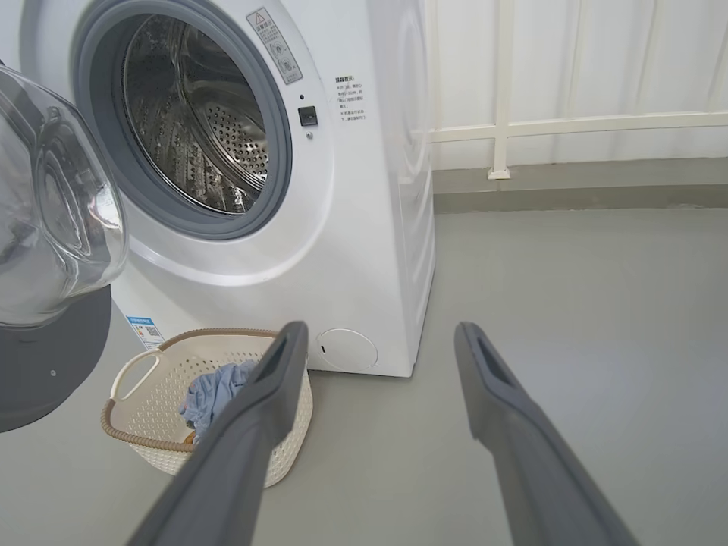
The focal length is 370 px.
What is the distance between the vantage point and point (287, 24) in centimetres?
39.0

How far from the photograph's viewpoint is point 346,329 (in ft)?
2.000

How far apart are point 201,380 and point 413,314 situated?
0.341m

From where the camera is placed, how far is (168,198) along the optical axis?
1.988 ft

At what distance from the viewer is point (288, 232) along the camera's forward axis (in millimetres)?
547

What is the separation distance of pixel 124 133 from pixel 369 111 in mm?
412

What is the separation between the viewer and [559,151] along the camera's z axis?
1.271 m

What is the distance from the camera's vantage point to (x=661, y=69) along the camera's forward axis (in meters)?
1.007

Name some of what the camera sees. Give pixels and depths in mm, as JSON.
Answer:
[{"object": "small blue sticker", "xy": [145, 332], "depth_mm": 756}, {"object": "clothes", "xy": [214, 390], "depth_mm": 535}, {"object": "basket", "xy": [149, 410], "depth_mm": 595}, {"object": "white railing", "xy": [566, 120], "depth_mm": 1090}, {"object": "washing machine", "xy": [354, 251], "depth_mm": 518}]

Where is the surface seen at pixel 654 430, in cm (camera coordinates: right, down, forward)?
(40.8, 22.2, 51.5)

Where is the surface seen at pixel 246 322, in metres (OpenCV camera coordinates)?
(-0.207, 0.087, 0.658)

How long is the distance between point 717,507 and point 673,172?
103.5cm

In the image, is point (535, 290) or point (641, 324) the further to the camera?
point (535, 290)

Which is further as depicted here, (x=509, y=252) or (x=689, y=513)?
(x=509, y=252)

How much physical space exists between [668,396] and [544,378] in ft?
0.577

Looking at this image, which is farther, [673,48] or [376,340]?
[673,48]

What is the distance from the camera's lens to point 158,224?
1.981 feet

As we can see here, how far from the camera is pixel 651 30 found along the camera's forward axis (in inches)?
38.00
